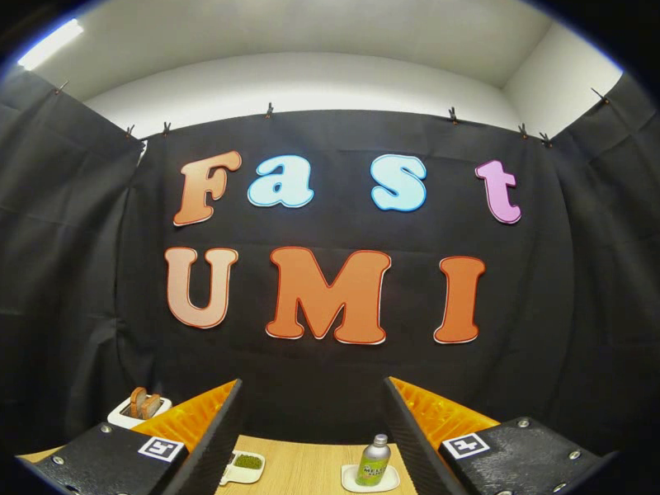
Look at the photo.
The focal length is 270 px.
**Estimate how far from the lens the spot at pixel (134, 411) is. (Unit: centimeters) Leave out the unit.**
38.6

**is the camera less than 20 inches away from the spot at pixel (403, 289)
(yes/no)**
no

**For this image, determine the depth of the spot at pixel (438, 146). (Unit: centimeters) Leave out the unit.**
95.4

